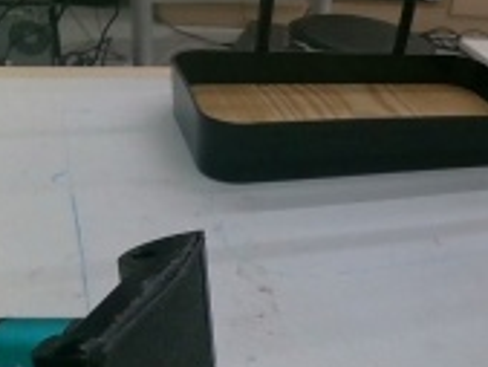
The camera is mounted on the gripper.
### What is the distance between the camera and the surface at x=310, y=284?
9.5 in.

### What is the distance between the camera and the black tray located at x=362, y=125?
11.9 in.

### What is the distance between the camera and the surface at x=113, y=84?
15.8 in.

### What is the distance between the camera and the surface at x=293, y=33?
51.5 in.

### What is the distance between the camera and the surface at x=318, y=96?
15.0 in.

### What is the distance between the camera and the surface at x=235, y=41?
100.8 in.

